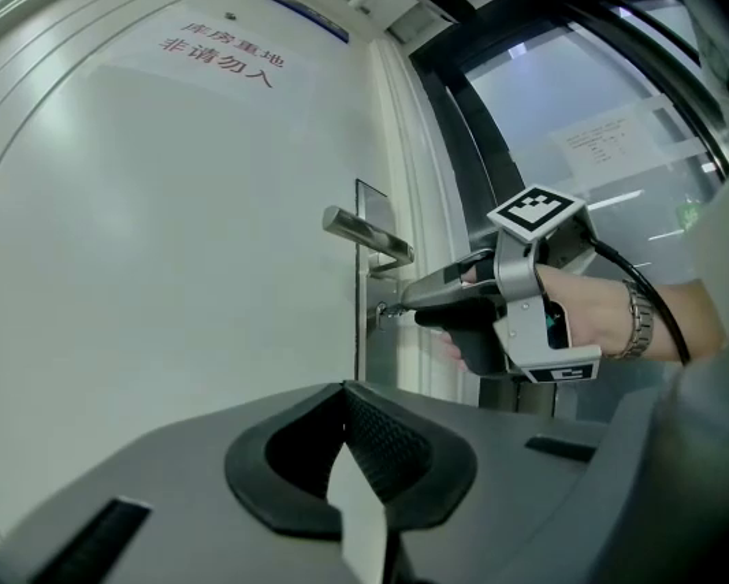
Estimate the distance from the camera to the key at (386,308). About 27.7 centimeters.
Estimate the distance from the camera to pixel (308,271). About 21.3 centimeters.
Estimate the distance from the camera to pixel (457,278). About 18.1 centimeters.
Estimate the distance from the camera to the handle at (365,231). About 18.8 centimeters.
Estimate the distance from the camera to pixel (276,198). About 19.6 centimeters.
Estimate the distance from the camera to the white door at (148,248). About 10.9 centimeters.
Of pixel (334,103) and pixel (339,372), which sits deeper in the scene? Pixel (334,103).
